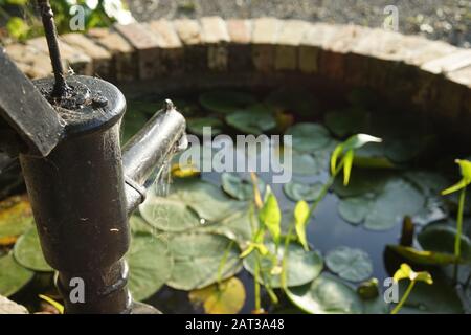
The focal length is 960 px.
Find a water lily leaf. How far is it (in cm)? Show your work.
Pixel: (294, 267)
Edge pixels: (244, 264), (322, 266)
Size in the image = sqrt((322 - 244)^2 + (266 - 264)^2) = 78 px
Actual size: about 14.4 cm
Distance = focal length * actual size / size in the image = 960 * 14.4 / 78 = 177.2 cm
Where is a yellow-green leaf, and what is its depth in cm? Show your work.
Pixel: (301, 222)
Edge pixels: (300, 201), (305, 249)
Size in the image = sqrt((305 - 300)^2 + (249 - 201)^2) = 48 px
Actual size: about 7.8 cm
Distance = focal length * actual size / size in the image = 960 * 7.8 / 48 = 156.0 cm
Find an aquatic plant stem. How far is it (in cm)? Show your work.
Pixel: (403, 297)
Edge pixels: (394, 313), (415, 281)
Size in the image = sqrt((415 - 394)^2 + (313 - 281)^2) = 38 px
Actual size: about 6.4 cm
Distance = focal length * actual size / size in the image = 960 * 6.4 / 38 = 161.7 cm
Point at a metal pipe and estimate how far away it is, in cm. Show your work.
Pixel: (151, 151)
Edge pixels: (127, 209), (175, 109)
Size in the image = sqrt((175 - 127)^2 + (209 - 109)^2) = 111 px
Actual size: about 14.1 cm
Distance = focal length * actual size / size in the image = 960 * 14.1 / 111 = 121.9 cm
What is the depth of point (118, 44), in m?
2.15
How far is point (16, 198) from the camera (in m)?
1.92
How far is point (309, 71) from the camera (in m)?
2.21
